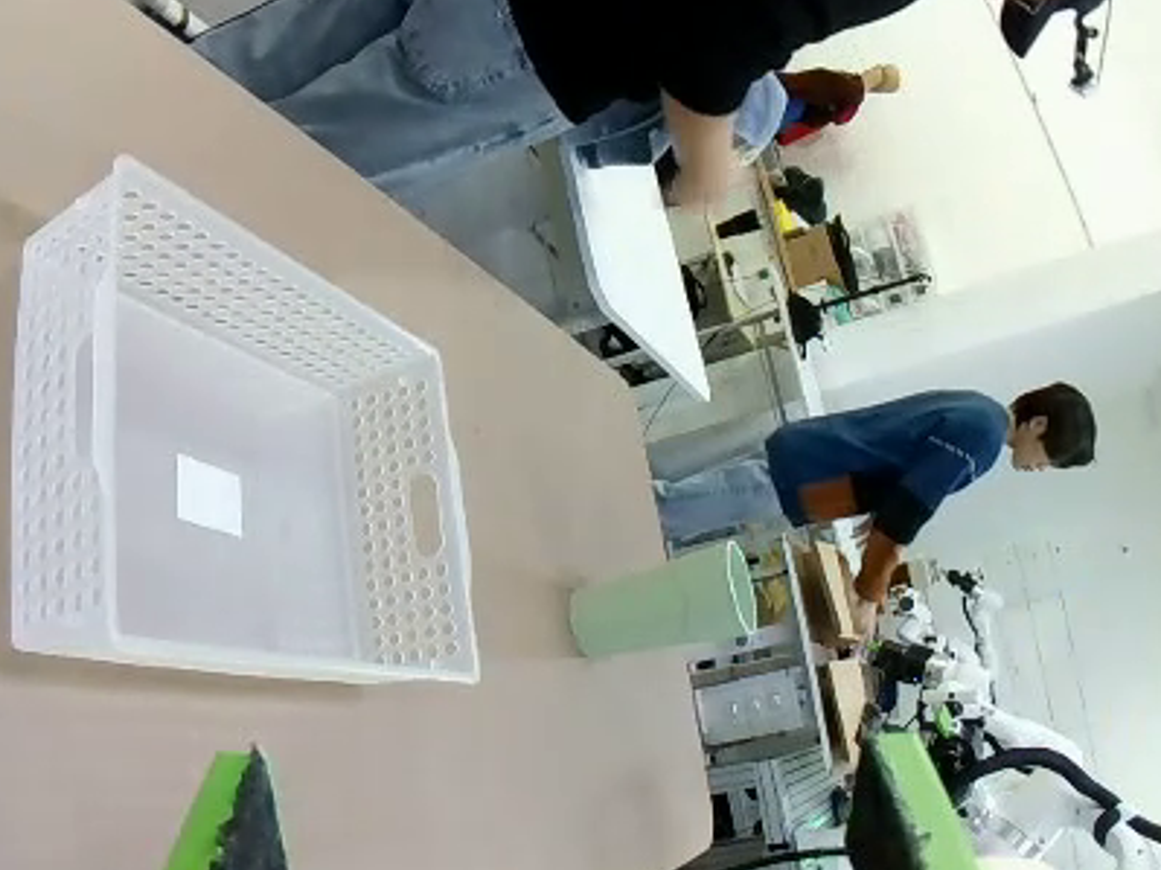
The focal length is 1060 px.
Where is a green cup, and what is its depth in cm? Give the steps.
Location: (693, 597)
Opposite edges: (575, 629), (753, 584)
Size in the image = sqrt((753 - 575)^2 + (629 - 584)^2) = 184 px
Real size: about 16.7 cm
Depth = focal length * real size / size in the image = 1060 * 16.7 / 184 = 96.2 cm
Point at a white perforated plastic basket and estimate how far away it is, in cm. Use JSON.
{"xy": [240, 496], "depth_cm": 55.8}
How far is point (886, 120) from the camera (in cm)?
435.3
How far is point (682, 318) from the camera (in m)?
1.89
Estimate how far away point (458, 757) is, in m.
0.69
